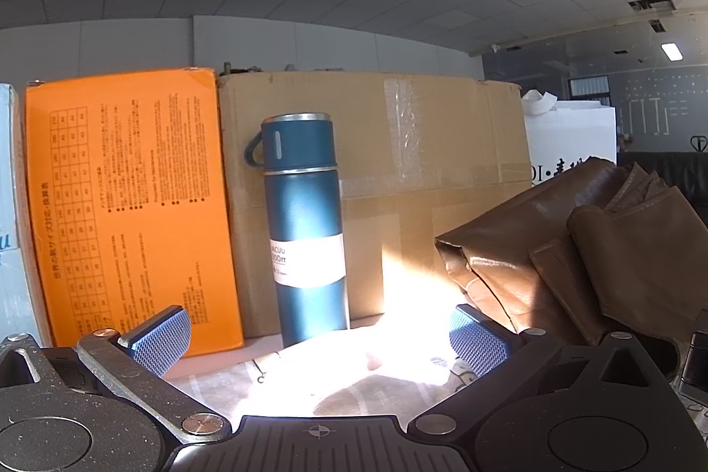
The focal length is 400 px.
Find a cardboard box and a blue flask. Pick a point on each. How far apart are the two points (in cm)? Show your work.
Cardboard box: pixel (430, 151), depth: about 45.3 cm
Blue flask: pixel (299, 165), depth: about 32.2 cm
Gap in the image plane: about 15.0 cm
Depth gap = 45.3 - 32.2 = 13.1 cm
Total distance = sqrt(gap in the image plane^2 + depth gap^2) = sqrt(15.0^2 + 13.1^2) = 19.9 cm
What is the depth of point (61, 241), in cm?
31.5
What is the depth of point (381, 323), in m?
0.430
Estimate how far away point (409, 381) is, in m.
0.252
